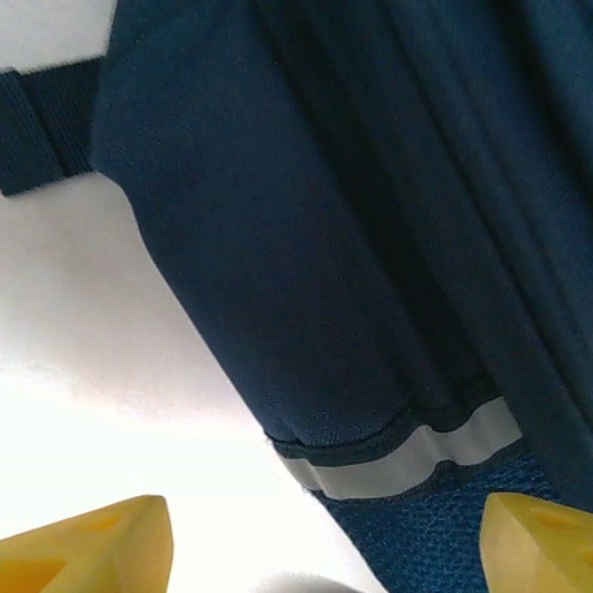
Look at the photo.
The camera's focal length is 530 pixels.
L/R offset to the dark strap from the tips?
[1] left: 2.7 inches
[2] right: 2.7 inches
[1]

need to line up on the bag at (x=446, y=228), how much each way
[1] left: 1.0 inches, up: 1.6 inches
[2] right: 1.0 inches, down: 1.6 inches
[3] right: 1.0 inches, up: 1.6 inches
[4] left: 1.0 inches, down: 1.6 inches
[3]

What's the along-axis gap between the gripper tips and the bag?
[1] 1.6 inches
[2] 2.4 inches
[1]

